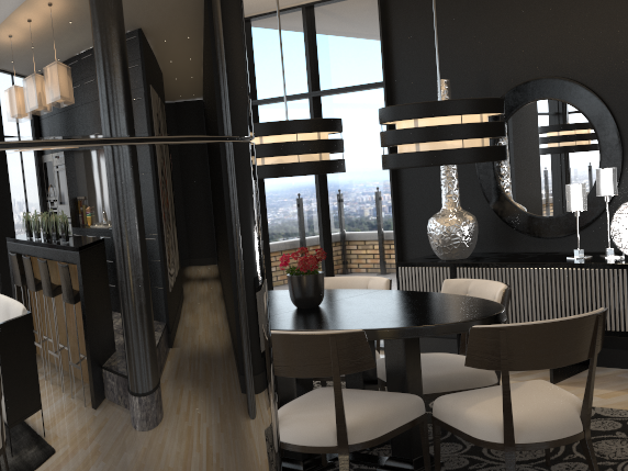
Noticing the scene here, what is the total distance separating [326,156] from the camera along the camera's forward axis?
470cm

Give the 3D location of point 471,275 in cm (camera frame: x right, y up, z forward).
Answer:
(103, -26, 629)

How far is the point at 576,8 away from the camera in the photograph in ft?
20.6

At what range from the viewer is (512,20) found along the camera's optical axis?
659 centimetres

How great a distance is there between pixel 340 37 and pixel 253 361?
653cm

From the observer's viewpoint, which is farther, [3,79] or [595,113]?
[595,113]

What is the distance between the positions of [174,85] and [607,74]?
5523mm

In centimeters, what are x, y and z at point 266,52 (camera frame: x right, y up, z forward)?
(-39, 151, 808)

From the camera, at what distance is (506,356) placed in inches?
144

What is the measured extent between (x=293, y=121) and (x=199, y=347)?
3435 mm

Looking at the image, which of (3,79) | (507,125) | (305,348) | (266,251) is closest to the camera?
(3,79)

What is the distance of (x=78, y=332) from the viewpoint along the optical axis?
3.29 ft

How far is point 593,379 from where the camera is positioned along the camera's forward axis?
12.6 feet

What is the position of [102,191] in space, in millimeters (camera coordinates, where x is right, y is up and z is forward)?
(-223, 46, 1028)

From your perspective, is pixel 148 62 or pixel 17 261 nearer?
pixel 17 261

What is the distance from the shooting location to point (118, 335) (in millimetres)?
1037

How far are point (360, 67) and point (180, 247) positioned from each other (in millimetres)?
6498

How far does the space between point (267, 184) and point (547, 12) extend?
2830mm

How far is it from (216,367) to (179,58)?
365mm

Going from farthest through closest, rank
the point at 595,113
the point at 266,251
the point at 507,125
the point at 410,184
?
the point at 266,251, the point at 410,184, the point at 507,125, the point at 595,113

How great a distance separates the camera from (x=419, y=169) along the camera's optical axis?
23.6ft

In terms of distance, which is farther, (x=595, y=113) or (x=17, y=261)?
(x=595, y=113)

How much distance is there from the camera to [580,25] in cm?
628
